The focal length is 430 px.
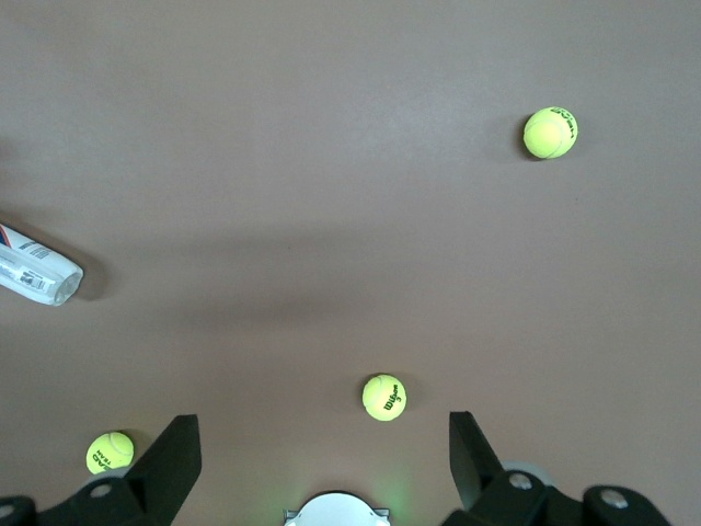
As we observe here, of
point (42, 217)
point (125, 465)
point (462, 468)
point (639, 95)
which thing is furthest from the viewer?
point (125, 465)

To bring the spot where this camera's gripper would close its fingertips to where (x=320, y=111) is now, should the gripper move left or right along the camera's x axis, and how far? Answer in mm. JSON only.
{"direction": "left", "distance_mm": 36}

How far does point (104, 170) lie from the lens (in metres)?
0.627

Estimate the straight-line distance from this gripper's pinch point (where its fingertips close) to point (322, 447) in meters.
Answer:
0.618

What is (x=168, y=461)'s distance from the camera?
12.4 cm

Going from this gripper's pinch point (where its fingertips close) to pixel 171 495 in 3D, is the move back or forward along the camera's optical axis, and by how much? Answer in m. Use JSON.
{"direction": "back", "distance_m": 0.037}

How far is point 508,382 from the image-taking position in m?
0.692

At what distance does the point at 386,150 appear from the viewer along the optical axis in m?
0.613

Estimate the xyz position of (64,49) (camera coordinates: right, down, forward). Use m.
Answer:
(-0.406, -0.302, 0.590)

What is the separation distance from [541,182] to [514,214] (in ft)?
0.194

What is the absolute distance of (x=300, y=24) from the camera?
0.577m

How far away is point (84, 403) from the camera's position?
2.345 ft

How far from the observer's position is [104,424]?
2.372 ft

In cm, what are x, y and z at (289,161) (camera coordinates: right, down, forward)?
(-9.2, -15.0, 61.9)

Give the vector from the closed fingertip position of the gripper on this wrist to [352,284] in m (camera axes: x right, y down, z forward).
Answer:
(0.009, -0.029, 0.496)

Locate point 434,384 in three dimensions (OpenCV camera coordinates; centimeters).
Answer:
(13.3, 19.6, 69.5)

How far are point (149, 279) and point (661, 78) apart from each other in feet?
2.638

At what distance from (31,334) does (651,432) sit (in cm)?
104.5

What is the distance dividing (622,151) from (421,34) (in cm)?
33.4

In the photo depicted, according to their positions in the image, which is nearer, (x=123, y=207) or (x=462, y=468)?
(x=462, y=468)

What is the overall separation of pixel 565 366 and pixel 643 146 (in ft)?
1.157

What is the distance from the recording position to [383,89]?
23.37 inches

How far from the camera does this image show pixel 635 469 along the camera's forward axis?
724 millimetres

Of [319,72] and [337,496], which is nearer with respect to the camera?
[319,72]

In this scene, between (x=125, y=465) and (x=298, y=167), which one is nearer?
(x=298, y=167)

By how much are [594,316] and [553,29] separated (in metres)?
0.426

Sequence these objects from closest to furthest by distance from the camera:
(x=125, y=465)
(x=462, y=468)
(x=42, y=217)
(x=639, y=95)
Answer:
(x=462, y=468) → (x=639, y=95) → (x=42, y=217) → (x=125, y=465)
